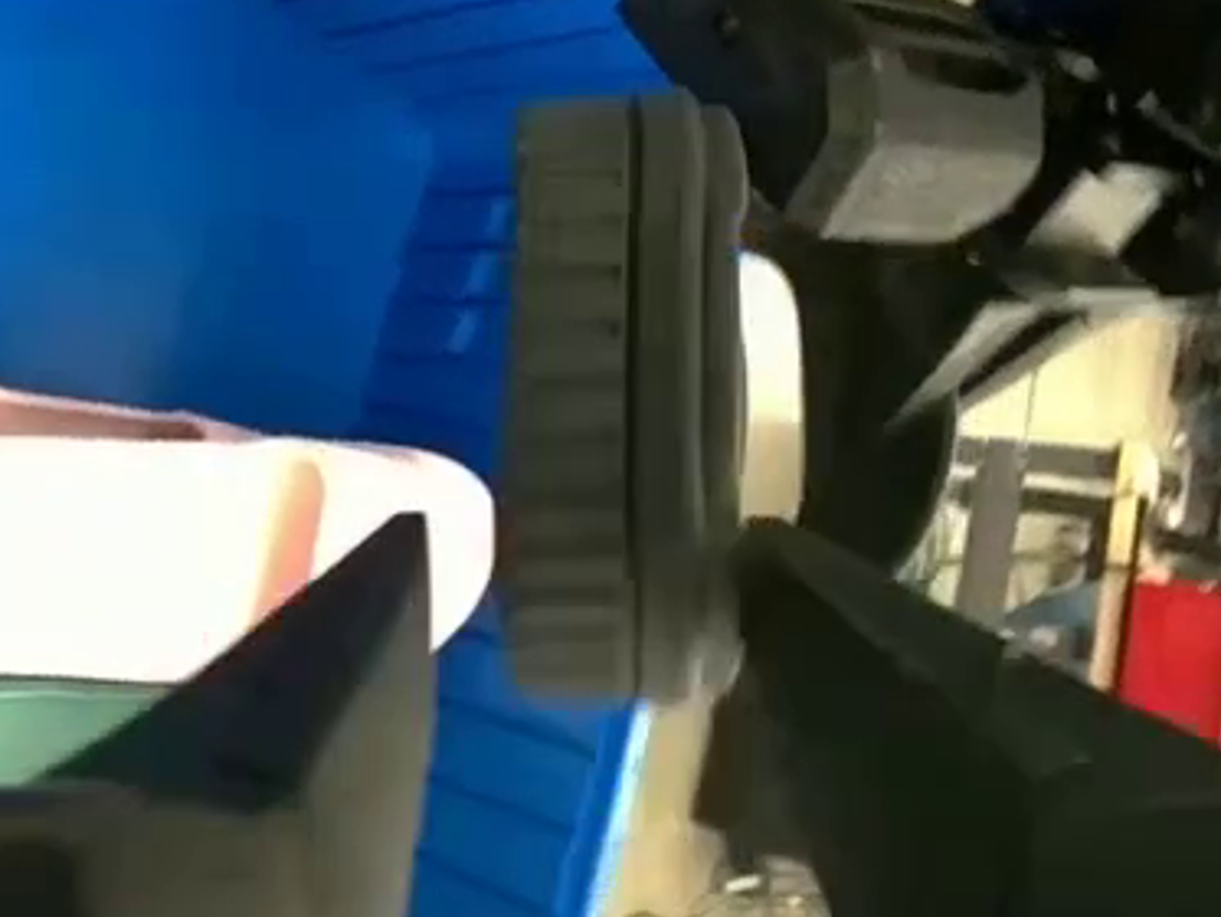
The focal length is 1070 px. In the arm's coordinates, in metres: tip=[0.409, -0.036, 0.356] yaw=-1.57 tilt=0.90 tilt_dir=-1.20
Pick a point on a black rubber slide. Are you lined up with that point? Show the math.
Black rubber slide: at (623, 411)
Where the gripper would land, going straight down: (613, 556)
Gap right in the picture ≈ -0.003 m
Gap up in the picture ≈ 0.016 m
Picture right, in the arm's axes = (cos(yaw), sin(yaw)) = (cos(-1.57), sin(-1.57)) = (0.001, -1.000)
Picture up, in the arm's axes = (-sin(yaw), cos(yaw)) = (1.000, 0.001)
Move = gap right * picture right + gap up * picture up = -0.003 * (0.001, -1.000) + 0.016 * (1.000, 0.001) = (0.016, 0.003) m
New position = tip + move = (0.409, -0.036) + (0.016, 0.003) = (0.425, -0.033) m
Length of the move = sqrt(0.016^2 + 0.003^2) = 0.016 m
Lined up (within 0.02 m)? 0.016 < 0.02, so yes
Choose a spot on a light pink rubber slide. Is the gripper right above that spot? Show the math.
Light pink rubber slide: at (18, 519)
Where the gripper would land, going straight down: (613, 556)
Gap right in the picture ≈ 0.057 m, after correcting for the viewing angle (in raw pixels, the point is left of the landing spot)
Gap up in the picture ≈ -0.040 m, after correcting for the viewing angle (in raw pixels, the point is above the landing spot)
Picture right, in the arm's axes = (cos(yaw), sin(yaw)) = (cos(-1.57), sin(-1.57)) = (0.001, -1.000)
Picture up, in the arm's axes = (-sin(yaw), cos(yaw)) = (1.000, 0.001)
Move = gap right * picture right + gap up * picture up = 0.057 * (0.001, -1.000) + (-0.040) * (1.000, 0.001) = (-0.040, -0.057) m
New position = tip + move = (0.409, -0.036) + (-0.040, -0.057) = (0.369, -0.093) m
Length of the move = sqrt((-0.040)^2 + (-0.057)^2) = 0.070 m
Lined up (within 0.02 m)? 0.070 >= 0.02, so no
